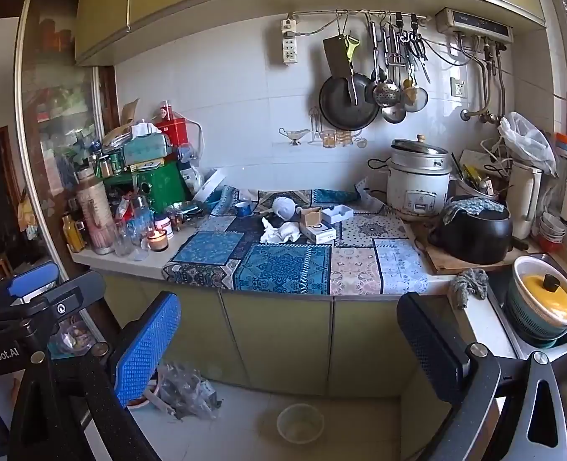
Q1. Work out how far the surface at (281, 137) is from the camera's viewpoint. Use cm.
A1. It's roughly 103.4 centimeters from the lens.

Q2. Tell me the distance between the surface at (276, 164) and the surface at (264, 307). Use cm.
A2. About 62.8 centimeters, straight-line.

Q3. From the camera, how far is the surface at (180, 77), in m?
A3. Around 0.969 meters.

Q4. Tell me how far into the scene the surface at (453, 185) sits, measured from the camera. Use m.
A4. 0.829 meters.

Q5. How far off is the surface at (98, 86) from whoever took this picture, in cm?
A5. Close to 92.8 centimeters.

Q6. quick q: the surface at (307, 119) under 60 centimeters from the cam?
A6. No

